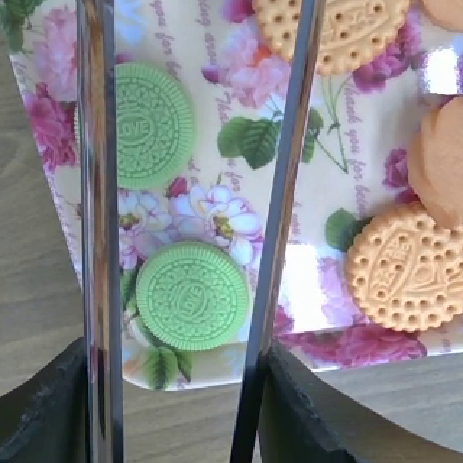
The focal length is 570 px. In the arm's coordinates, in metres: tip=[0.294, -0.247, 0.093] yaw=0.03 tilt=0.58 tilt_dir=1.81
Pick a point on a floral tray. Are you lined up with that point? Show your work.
Floral tray: at (184, 22)
Going straight down, the gripper lands at: (202, 272)
Error right in the image ≈ -0.006 m
Error up in the image ≈ 0.088 m
Image right, in the arm's axes = (cos(yaw), sin(yaw)) = (cos(0.03), sin(0.03)) = (1.000, 0.030)
Image up, in the arm's axes = (-sin(yaw), cos(yaw)) = (-0.030, 1.000)
Move = error right × image right + error up × image up = -0.006 × (1.000, 0.030) + 0.088 × (-0.030, 1.000) = (-0.009, 0.088) m
New position = tip + move = (0.294, -0.247) + (-0.009, 0.088) = (0.285, -0.159) m
Distance to move = √((-0.009)² + 0.088²) = 0.088 m
Lined up (within 0.02 m)? 0.088 ≥ 0.02, so no
